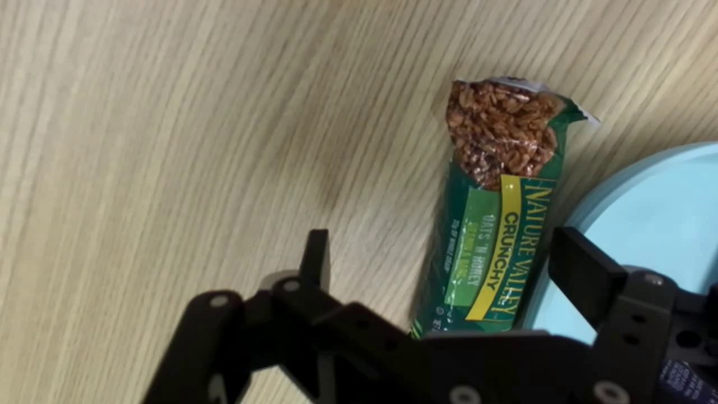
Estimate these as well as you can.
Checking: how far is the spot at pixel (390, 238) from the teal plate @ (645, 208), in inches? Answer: Roughly 4.5 inches in a straight line.
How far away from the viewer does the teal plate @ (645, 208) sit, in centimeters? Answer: Estimated at 18.4 centimeters.
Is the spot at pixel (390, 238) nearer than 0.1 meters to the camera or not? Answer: No.
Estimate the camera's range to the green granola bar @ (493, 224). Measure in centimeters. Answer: I'd say 16.3 centimeters.
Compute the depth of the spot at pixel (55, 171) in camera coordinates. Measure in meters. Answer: I'd estimate 0.177 meters.
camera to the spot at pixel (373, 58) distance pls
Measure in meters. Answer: Its depth is about 0.165 meters.
